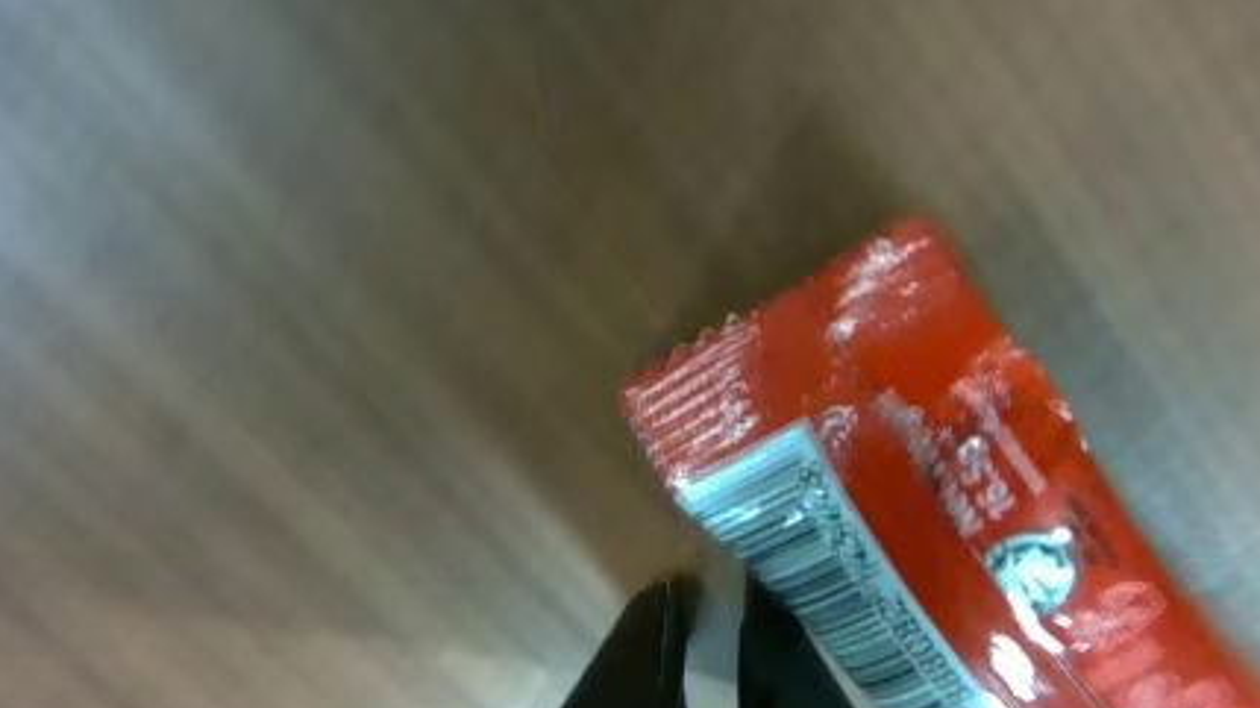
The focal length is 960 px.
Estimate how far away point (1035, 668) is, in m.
0.09
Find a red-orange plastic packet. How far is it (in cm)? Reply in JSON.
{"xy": [853, 424], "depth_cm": 8.1}
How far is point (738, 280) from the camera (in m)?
0.09
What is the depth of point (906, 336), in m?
0.08
